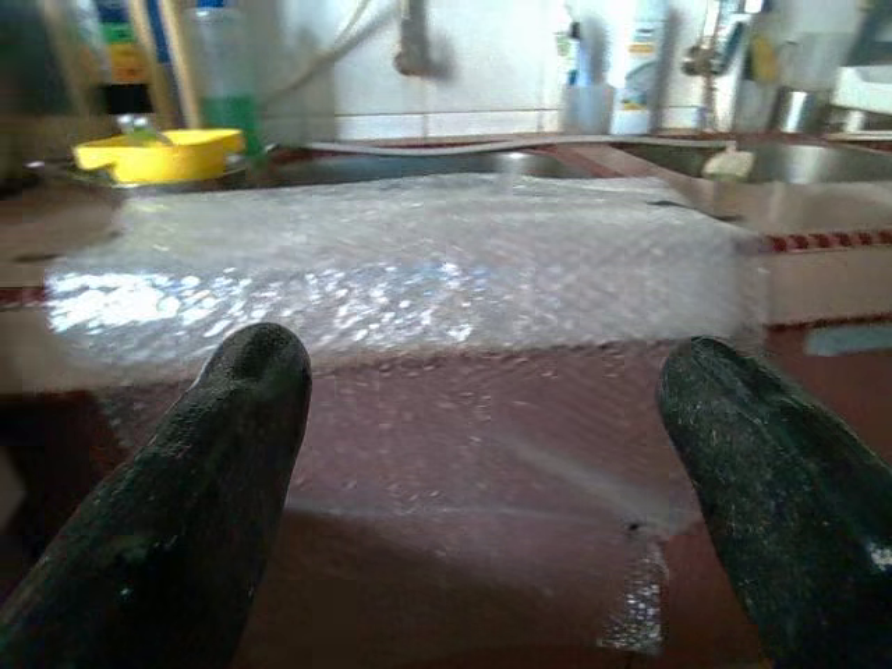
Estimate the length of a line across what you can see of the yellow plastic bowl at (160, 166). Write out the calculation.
Actual size ~ 3.6 cm
Edge pixels: (158, 143), (162, 183)
Size in the image = sqrt((162 - 158)**2 + (183 - 143)**2) = 40 px
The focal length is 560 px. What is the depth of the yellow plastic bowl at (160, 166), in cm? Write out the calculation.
Distance = focal length * actual size / size in the image = 560 * 3.6 / 40 = 50.4 cm
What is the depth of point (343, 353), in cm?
38.2
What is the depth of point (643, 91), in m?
0.87
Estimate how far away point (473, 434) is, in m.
0.46
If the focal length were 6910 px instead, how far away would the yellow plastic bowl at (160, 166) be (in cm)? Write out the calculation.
Distance = focal length * actual size / size in the image = 6910 * 3.6 / 40 = 621.9 cm
